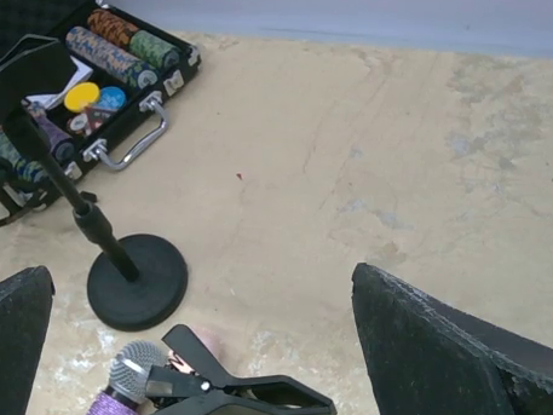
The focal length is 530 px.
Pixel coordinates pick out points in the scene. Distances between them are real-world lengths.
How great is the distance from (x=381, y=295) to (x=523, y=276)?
17.41 inches

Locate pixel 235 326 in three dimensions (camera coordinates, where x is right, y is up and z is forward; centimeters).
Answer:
(-4.2, -11.8, 52.0)

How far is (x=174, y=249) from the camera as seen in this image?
21.98 inches

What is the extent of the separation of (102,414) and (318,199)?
1.027 feet

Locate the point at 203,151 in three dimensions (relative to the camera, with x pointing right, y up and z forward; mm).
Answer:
(-91, 68, 644)

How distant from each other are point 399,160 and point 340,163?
6.4 centimetres

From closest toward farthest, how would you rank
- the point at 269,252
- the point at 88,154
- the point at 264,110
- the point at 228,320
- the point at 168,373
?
1. the point at 168,373
2. the point at 228,320
3. the point at 269,252
4. the point at 88,154
5. the point at 264,110

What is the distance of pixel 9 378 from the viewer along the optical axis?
0.365ft

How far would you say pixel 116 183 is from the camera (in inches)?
24.77

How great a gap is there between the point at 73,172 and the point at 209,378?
46.2 centimetres

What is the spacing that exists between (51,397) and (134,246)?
0.176m

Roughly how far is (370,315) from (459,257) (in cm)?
43.2

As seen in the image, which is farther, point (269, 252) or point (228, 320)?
point (269, 252)

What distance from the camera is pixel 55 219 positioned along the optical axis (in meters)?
0.608

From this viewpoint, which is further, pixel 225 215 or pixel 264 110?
pixel 264 110

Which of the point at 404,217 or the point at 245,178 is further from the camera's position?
the point at 245,178

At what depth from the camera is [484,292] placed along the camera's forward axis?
0.520 meters

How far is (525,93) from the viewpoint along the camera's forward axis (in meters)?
0.644

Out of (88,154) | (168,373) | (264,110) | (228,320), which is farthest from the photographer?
(264,110)

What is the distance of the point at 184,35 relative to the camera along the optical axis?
2.514ft

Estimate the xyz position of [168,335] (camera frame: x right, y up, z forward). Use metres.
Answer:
(-0.048, -0.057, 0.230)

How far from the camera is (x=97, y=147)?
61.7cm

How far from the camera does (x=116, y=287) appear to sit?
53.7 cm
